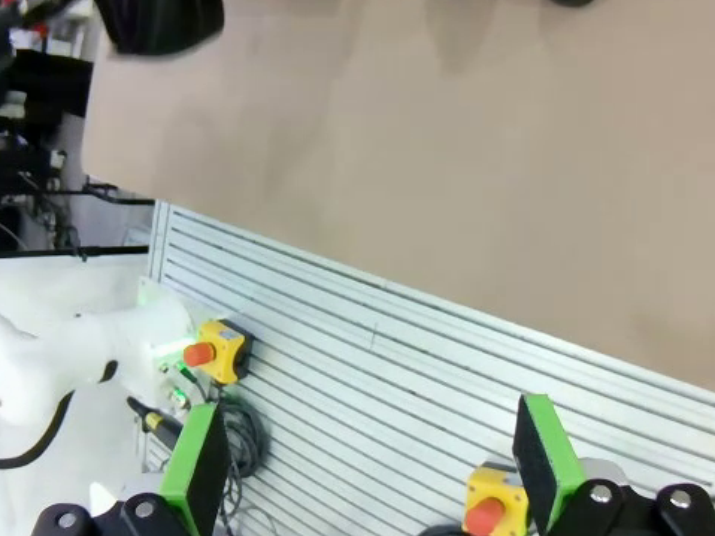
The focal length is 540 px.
What is the true 3D distance from the spot at pixel <591, 239> to the spot at pixel <551, 194>?
Straight line: 2.1in.

distance camera the spot at pixel <327, 281>
I'd say 30.3in.

The spot at pixel <18, 478> further away than the spot at pixel <551, 194>? Return a boolean.
true

Estimate the distance from the camera to the spot at pixel <590, 257>.
17.1in.

Depth of the spot at pixel <591, 239> from the viewer?
The camera is 17.1in from the spot at pixel <591, 239>.

